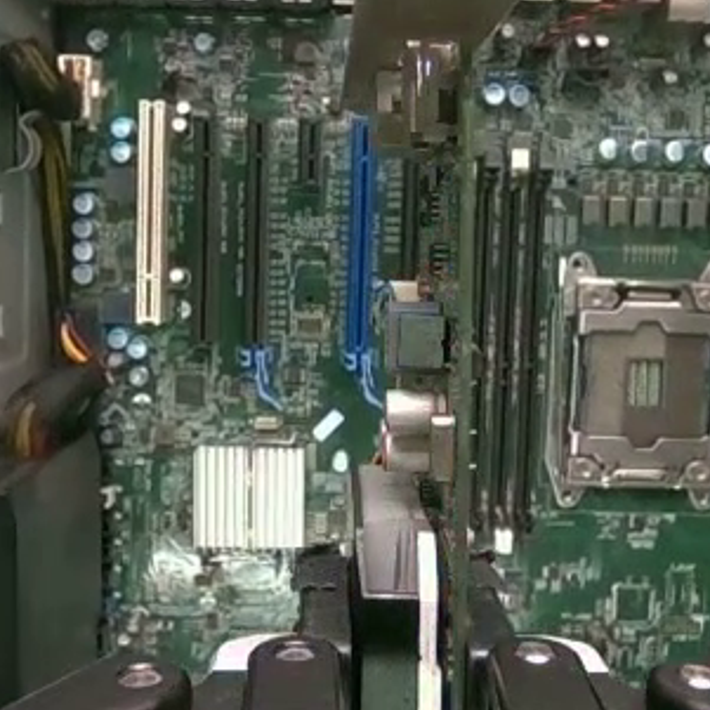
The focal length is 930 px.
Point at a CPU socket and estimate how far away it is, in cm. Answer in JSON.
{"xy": [640, 347], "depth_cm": 37.0}
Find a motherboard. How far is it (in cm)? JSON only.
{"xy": [614, 277], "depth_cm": 37.1}
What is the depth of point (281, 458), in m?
0.371
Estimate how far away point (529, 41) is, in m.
0.361
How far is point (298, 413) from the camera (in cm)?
37.3
